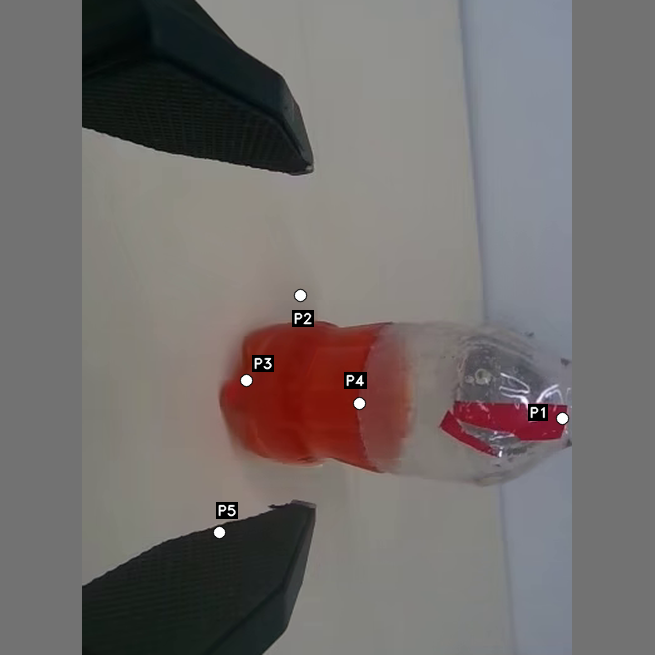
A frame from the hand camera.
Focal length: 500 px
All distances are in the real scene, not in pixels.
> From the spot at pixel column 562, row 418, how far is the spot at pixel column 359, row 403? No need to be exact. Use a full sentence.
Taking depth into account, the spot at pixel column 562, row 418 and the spot at pixel column 359, row 403 are 0.07 m apart.
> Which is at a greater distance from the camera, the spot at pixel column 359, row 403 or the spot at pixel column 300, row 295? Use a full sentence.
For the spot at pixel column 359, row 403 versus the spot at pixel column 300, row 295, the deeper object is the spot at pixel column 300, row 295.
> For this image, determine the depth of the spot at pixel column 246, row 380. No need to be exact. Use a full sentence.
The camera is separated from the spot at pixel column 246, row 380 by 0.22 m.
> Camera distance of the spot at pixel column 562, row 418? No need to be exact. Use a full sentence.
The range from the camera to the spot at pixel column 562, row 418 is 0.17 m.
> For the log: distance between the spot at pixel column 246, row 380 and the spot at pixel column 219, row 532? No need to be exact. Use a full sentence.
As the crow flies, the spot at pixel column 246, row 380 to the spot at pixel column 219, row 532 is 0.12 m.
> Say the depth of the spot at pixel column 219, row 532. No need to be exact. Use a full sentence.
Along the camera's viewing axis, the spot at pixel column 219, row 532 is 0.09 m out.
